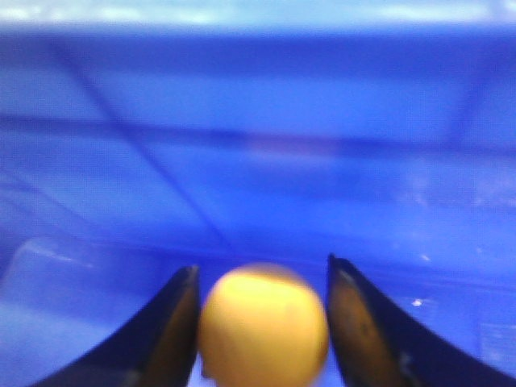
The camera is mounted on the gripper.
### how far from the yellow button at (264, 322) are the gripper tips right now
(in m)
0.016 m.

